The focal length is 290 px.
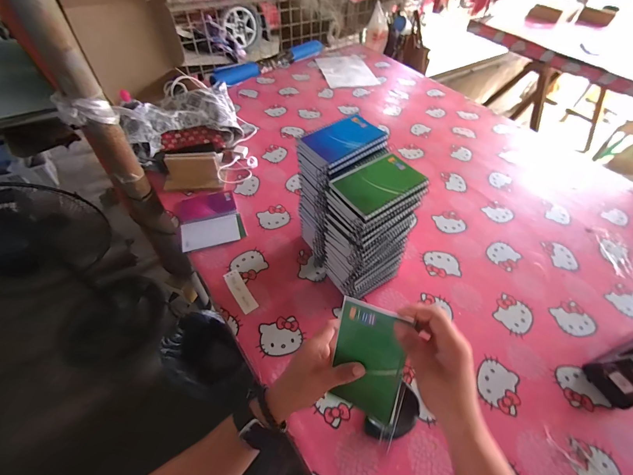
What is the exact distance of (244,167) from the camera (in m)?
0.84

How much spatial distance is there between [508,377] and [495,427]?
0.09 m

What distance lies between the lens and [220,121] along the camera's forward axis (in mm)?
832

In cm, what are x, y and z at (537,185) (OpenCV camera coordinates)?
(65.0, -15.2, 84.6)

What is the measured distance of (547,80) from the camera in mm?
1745

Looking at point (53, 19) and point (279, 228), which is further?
point (279, 228)

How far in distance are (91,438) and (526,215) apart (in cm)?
197.7

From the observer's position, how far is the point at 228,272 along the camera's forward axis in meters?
0.64

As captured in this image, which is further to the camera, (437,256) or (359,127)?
(437,256)

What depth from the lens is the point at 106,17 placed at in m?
0.87

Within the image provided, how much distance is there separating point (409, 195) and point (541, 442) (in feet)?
1.49

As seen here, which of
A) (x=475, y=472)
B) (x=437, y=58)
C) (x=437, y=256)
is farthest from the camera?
(x=437, y=58)

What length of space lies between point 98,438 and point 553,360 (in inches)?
71.74

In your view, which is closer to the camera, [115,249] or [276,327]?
[276,327]

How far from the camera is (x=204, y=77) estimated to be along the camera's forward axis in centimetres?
121.2

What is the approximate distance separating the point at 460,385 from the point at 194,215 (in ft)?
2.19

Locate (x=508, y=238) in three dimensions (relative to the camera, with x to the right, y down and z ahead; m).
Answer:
(0.488, 0.003, 0.730)

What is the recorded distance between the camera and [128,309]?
139.9 cm

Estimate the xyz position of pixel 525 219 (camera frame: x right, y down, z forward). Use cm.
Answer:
(55.8, -4.8, 76.9)

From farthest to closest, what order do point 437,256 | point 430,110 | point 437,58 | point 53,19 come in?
point 437,58 > point 430,110 > point 437,256 > point 53,19

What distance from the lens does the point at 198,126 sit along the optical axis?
0.85 meters

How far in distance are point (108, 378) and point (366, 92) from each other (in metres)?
1.78

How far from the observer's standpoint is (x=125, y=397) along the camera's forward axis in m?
1.41
